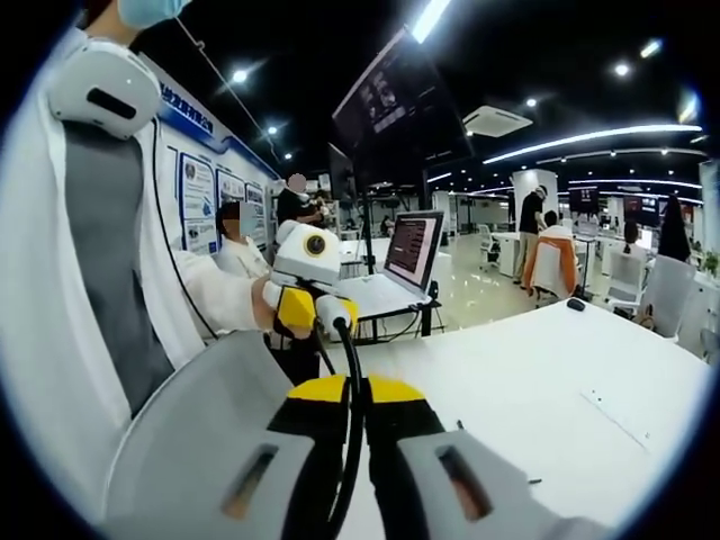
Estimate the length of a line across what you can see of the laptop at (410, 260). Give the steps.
Actual size ~ 32.2 cm
Endpoints: (360, 319), (441, 225)
Apparent size = sqrt((441 - 360)**2 + (319 - 225)**2) = 124 px
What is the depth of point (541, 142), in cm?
296.8
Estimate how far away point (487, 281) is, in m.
3.44
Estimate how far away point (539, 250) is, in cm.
203.1
